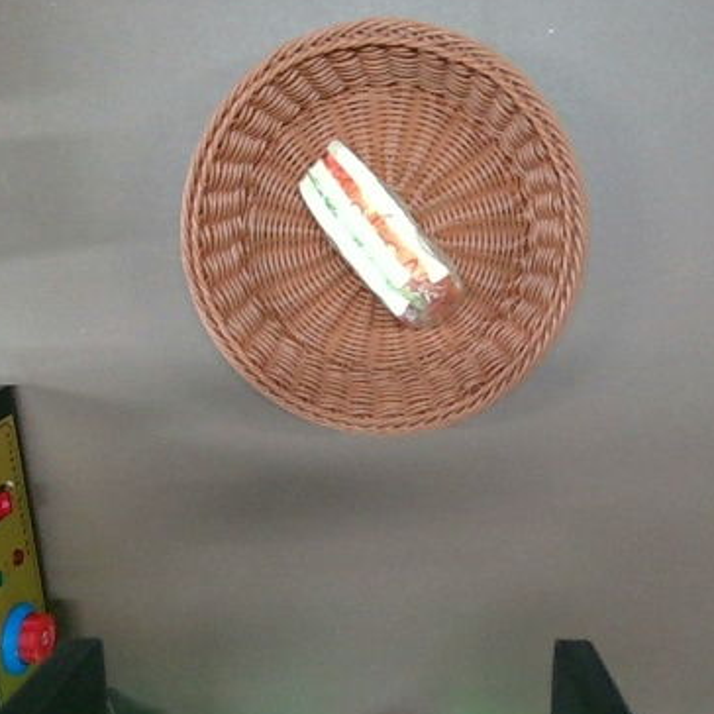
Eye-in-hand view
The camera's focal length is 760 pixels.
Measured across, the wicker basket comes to 28.8cm.
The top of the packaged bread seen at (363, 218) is 13.0cm above the work surface.
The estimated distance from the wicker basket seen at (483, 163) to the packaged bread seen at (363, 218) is 11.8cm.
